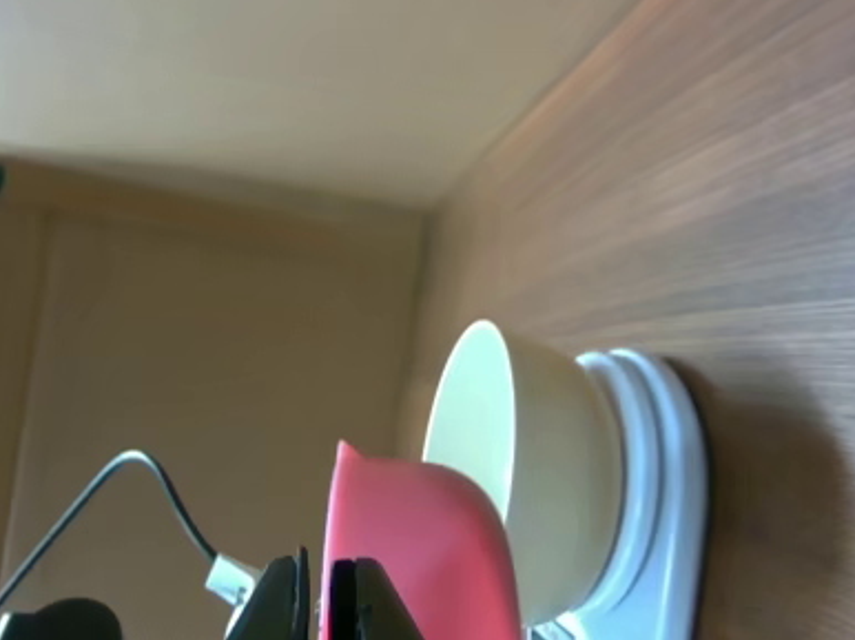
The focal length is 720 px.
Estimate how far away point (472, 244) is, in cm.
84.7
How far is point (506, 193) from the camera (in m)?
0.746
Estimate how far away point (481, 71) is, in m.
0.653
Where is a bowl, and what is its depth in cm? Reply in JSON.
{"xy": [521, 430], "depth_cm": 31.7}
